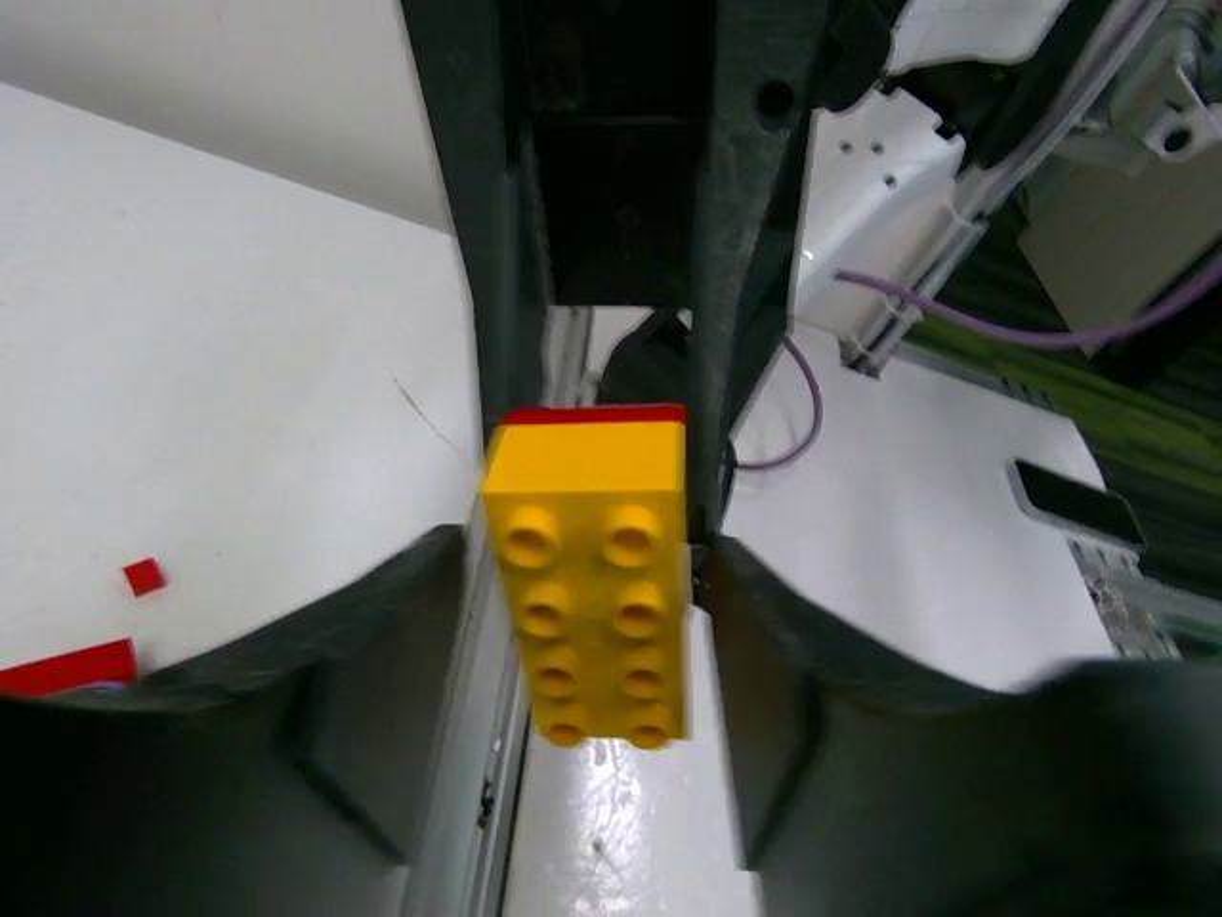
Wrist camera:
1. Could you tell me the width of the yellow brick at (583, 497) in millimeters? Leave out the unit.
30
